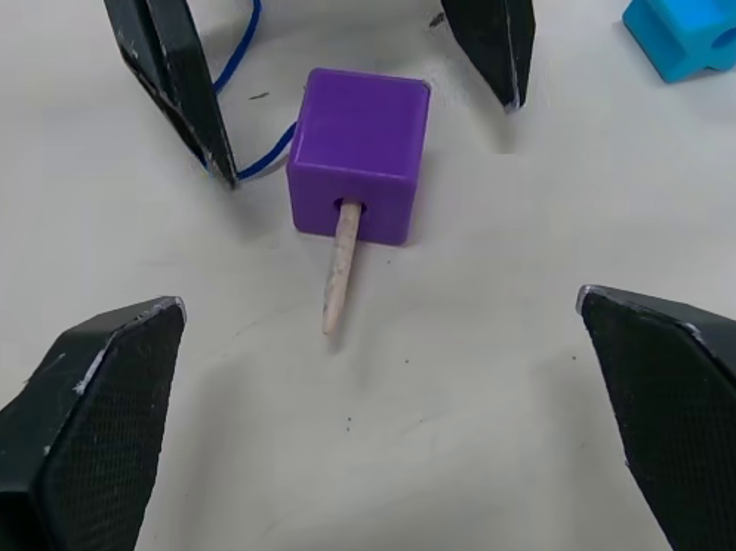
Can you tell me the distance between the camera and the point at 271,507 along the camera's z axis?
11.4 cm

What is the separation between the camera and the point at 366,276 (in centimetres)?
13.8

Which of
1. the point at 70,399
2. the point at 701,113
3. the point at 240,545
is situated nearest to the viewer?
the point at 70,399

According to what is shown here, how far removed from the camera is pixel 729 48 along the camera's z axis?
165mm

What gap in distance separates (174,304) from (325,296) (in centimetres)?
4.5

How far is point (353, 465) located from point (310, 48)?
11.9 cm

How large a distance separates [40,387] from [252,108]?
0.368 ft

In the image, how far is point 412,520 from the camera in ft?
0.373

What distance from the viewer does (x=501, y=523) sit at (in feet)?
0.370

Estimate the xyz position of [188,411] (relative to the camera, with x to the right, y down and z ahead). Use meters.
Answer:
(-0.038, 0.029, 0.121)

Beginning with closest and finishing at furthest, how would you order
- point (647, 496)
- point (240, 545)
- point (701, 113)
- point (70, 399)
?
point (70, 399) < point (647, 496) < point (240, 545) < point (701, 113)

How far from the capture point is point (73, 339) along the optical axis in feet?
0.242

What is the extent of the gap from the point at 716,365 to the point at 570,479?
53 millimetres

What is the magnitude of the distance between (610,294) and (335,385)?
0.058m

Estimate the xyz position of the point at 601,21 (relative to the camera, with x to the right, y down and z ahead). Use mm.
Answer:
(71, -77, 180)

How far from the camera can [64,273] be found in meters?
0.135

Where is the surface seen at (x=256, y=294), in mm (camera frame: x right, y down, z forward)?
(-26, 4, 135)

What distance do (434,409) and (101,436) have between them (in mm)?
74

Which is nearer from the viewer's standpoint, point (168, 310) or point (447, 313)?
point (168, 310)

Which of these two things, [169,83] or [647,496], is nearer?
[647,496]

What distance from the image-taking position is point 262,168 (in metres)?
0.151

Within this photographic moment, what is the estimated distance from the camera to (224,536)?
0.110 meters

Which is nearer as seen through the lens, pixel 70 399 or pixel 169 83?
pixel 70 399
